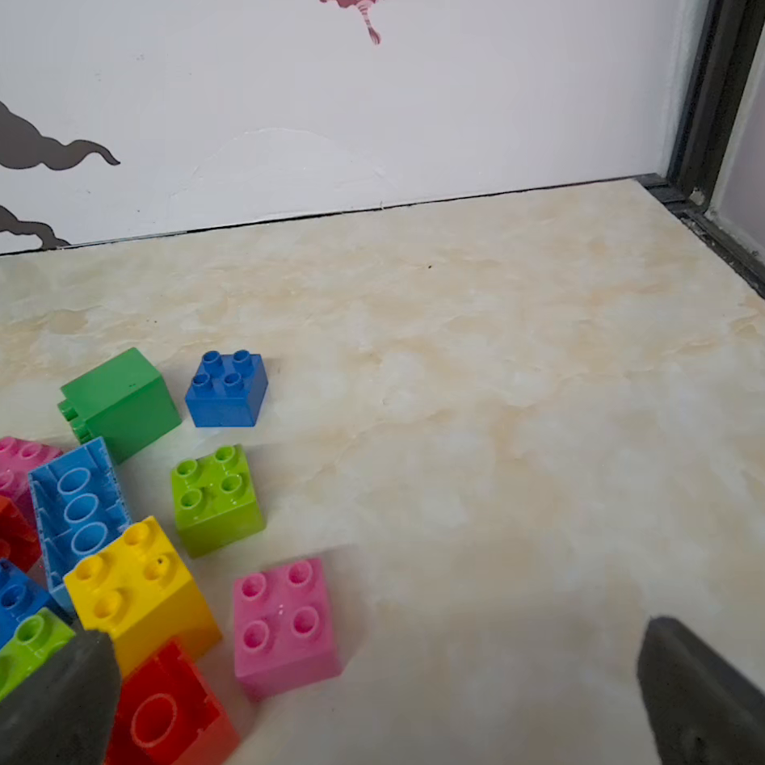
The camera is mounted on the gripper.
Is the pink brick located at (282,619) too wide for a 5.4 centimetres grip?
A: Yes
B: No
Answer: B
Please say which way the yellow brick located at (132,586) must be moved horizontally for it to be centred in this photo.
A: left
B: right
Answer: B
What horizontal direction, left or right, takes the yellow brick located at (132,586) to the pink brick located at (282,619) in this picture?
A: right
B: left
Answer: A
